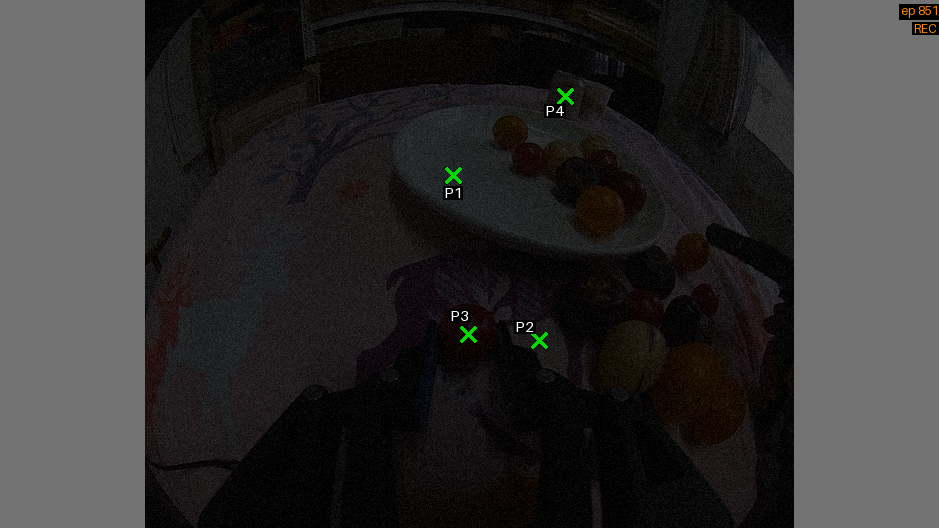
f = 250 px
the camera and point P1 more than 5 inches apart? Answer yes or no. Yes
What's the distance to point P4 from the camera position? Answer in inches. 13
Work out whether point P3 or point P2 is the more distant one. point P2
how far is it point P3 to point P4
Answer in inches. 18
